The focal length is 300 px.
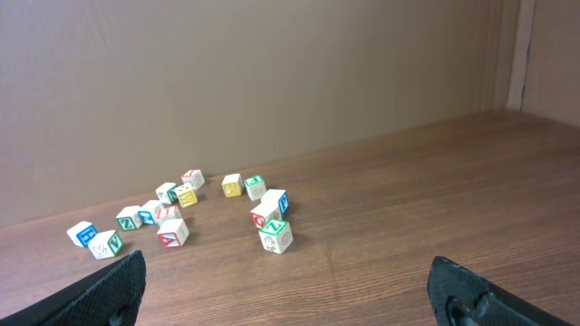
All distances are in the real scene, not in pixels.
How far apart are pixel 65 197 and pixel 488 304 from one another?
0.776 m

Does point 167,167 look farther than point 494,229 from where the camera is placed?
Yes

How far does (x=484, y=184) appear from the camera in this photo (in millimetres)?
420

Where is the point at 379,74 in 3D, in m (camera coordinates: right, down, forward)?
(0.186, -0.177, 0.593)

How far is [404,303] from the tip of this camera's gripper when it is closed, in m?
0.241

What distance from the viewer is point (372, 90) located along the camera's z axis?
0.606 metres

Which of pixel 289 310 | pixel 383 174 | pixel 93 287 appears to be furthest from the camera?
pixel 383 174

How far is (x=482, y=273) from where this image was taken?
0.958 feet

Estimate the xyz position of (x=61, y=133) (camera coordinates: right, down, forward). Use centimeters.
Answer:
(-44.8, -5.7, 57.7)

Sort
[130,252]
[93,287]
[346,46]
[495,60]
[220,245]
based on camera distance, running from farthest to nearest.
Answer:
[495,60] → [346,46] → [130,252] → [220,245] → [93,287]

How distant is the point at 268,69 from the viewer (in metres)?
0.566

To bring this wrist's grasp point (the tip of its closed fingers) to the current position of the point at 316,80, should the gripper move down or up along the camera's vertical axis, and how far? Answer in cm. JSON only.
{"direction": "up", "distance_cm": 19.8}

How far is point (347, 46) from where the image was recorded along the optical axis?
564mm

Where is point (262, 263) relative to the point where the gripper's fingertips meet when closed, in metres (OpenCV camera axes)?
(-0.031, 0.093, 0.276)

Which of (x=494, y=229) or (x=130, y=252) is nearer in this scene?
(x=494, y=229)

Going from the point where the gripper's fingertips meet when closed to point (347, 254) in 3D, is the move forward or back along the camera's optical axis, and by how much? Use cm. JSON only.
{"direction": "forward", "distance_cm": 25.9}

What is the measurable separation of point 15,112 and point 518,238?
2.701ft

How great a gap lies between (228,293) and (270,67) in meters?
0.406

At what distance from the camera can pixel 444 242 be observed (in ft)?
1.115

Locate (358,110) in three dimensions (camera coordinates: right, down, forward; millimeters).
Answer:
(151, -108, 622)

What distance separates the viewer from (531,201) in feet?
1.214

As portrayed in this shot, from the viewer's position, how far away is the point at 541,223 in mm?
335

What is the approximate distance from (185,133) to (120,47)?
191 millimetres

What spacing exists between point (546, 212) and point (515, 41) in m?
0.420

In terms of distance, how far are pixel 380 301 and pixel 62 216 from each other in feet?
2.178

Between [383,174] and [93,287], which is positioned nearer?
[93,287]

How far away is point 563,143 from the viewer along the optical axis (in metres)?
0.473
